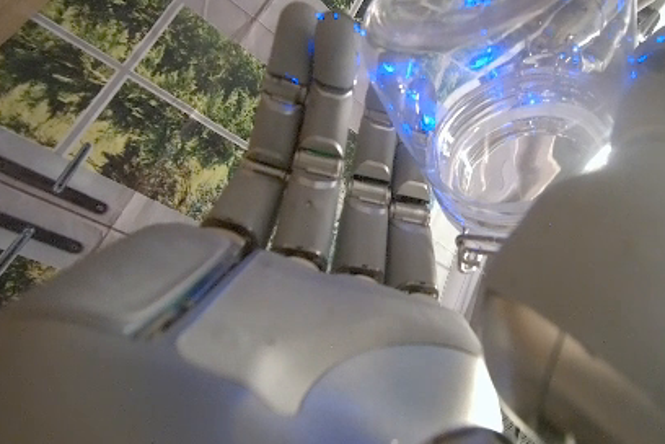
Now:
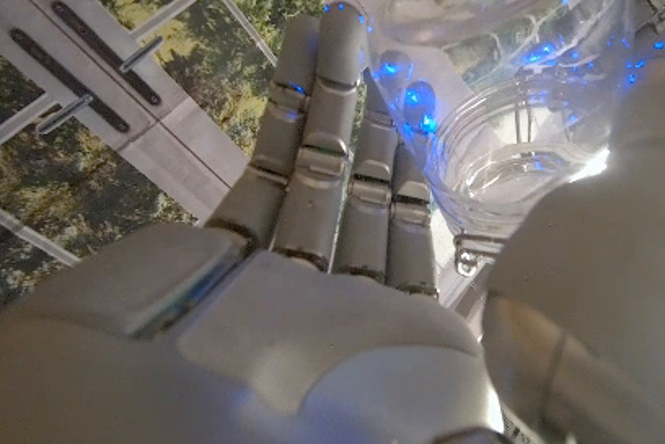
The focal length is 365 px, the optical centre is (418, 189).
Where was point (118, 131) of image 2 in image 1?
[71, 253]
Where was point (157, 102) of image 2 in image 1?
[103, 209]
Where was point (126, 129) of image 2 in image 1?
[79, 248]
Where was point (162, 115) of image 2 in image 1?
[112, 220]
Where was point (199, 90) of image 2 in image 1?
[145, 182]
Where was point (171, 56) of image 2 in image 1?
[105, 158]
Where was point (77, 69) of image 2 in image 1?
[8, 206]
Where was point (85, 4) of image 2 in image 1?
out of view
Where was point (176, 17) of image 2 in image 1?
[99, 117]
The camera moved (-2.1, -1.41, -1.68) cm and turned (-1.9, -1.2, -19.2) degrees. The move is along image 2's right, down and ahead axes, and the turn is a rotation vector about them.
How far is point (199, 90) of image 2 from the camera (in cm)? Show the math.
In image 1: (145, 182)
Lens distortion: small, but non-square pixels can throw off triangulation
Estimated depth ≈ 47.1 cm
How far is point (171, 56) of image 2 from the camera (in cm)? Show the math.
In image 1: (105, 158)
Lens distortion: small, but non-square pixels can throw off triangulation
Estimated depth ≈ 45.1 cm
